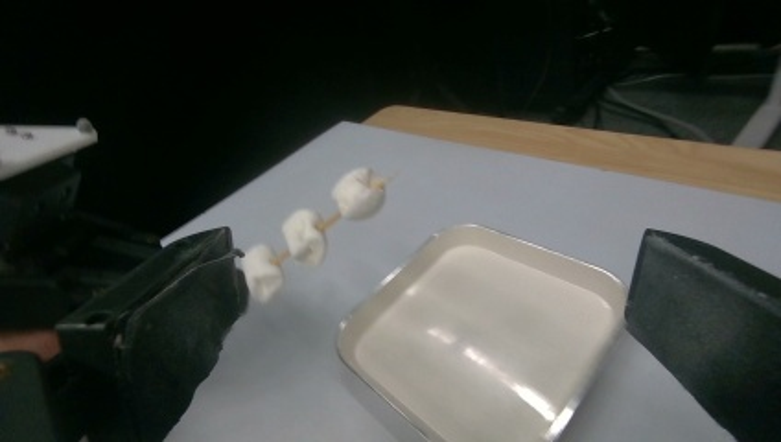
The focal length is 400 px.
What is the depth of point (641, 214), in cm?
30.6
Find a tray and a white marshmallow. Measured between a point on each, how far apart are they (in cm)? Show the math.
Tray: pixel (476, 341), depth ≈ 26.2 cm
White marshmallow: pixel (264, 277), depth ≈ 20.2 cm
Gap across the image ≈ 13.0 cm
Depth gap = 26.2 - 20.2 = 6.0 cm
Total distance = √(gap across the image² + depth gap²) = √(13.0² + 6.0²) = 14.3 cm
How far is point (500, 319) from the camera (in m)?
0.27
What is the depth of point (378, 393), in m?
0.24
